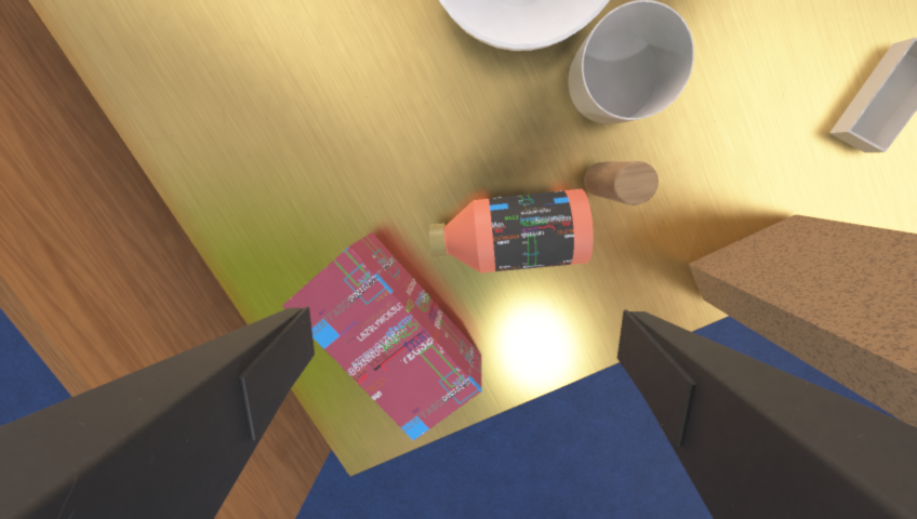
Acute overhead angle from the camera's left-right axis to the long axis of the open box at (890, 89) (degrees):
64
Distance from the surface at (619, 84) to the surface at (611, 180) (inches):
4.4
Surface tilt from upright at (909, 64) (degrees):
90
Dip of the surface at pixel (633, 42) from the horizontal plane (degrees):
0
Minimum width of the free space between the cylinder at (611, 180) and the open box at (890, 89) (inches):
7.2
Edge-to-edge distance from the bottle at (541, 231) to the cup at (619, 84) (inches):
2.3
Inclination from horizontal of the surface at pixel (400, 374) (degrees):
0
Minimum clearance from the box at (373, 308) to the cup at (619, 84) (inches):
8.6
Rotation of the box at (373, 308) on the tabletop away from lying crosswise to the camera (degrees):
50
